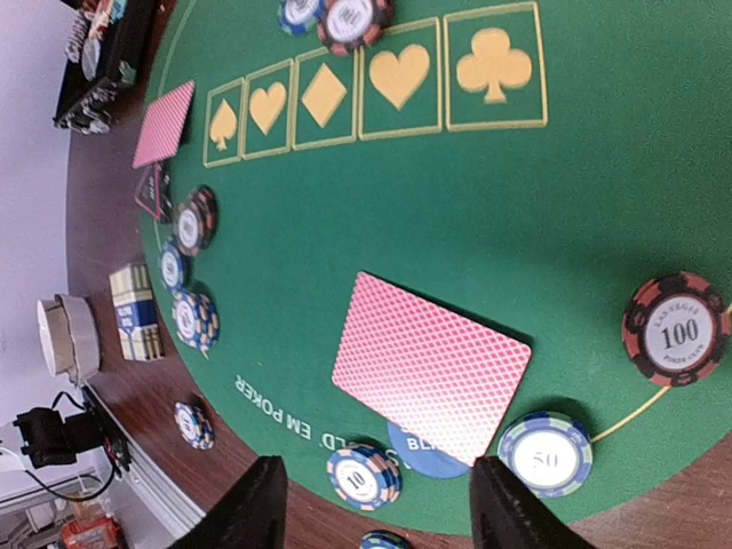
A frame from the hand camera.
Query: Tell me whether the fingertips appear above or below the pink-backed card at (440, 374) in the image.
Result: below
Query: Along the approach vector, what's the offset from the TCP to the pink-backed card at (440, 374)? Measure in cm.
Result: 7 centimeters
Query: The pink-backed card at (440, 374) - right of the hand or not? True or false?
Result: true
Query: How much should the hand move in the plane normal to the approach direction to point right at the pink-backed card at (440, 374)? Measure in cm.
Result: right: 3 centimeters and down: 2 centimeters
